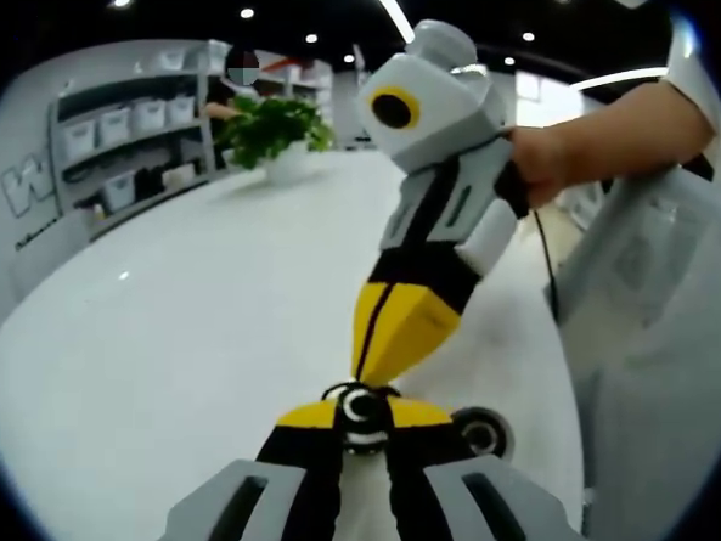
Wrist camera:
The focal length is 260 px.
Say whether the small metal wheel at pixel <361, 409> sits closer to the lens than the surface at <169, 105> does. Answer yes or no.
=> yes
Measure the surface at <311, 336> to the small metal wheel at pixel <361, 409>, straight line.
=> about 8.3 centimeters
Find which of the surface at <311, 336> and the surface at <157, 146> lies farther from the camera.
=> the surface at <157, 146>
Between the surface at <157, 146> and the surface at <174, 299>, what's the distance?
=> about 269.8 centimeters
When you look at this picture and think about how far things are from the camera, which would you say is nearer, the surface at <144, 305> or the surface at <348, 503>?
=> the surface at <348, 503>
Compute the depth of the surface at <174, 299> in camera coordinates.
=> about 23.7 centimeters
